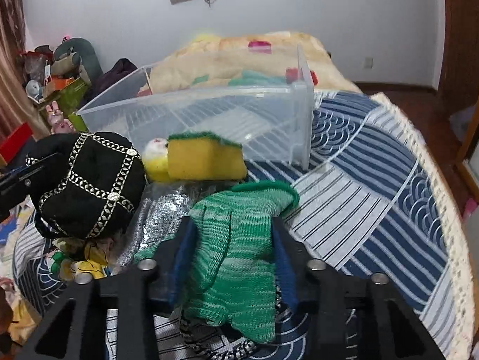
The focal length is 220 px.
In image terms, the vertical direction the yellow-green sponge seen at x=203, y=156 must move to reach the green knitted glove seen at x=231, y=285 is down.
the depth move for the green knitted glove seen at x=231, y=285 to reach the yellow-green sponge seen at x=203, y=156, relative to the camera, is farther
